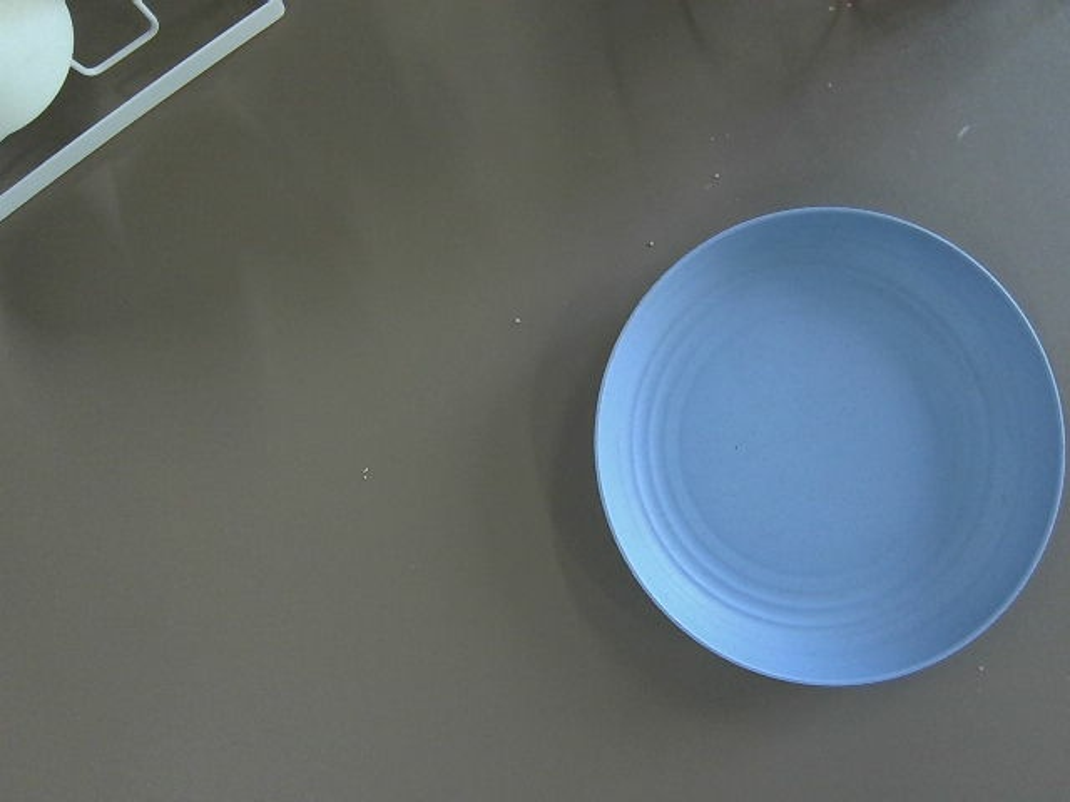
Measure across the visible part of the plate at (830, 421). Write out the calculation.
True span ≈ 22.4 cm
Edges: (830, 209), (830, 684)
Span in pixels = 684 − 209 = 475 px
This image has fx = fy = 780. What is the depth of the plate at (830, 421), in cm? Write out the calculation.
Depth = focal length × true span ÷ span in pixels = 780 × 22.4 ÷ 475 = 36.8 cm
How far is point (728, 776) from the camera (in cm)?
38.2
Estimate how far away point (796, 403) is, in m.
0.388
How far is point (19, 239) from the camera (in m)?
0.384
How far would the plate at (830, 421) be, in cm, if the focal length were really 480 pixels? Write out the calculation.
Depth = focal length × true span ÷ span in pixels = 480 × 22.4 ÷ 475 = 22.6 cm
